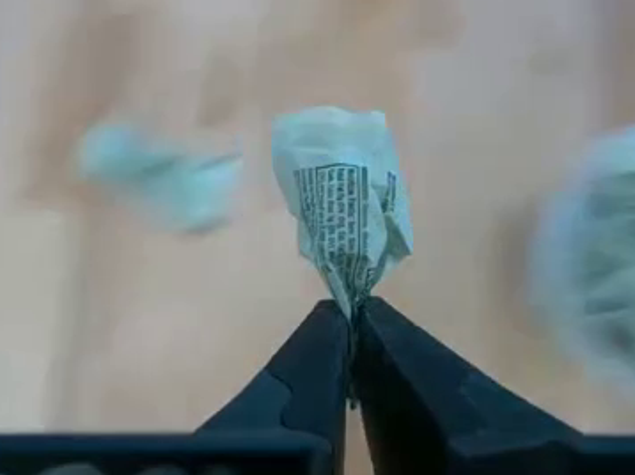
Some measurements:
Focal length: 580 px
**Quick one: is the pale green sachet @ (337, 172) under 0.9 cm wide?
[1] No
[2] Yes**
1

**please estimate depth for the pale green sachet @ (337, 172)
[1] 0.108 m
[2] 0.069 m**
1

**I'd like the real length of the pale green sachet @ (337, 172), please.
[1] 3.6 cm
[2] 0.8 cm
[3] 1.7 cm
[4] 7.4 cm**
1

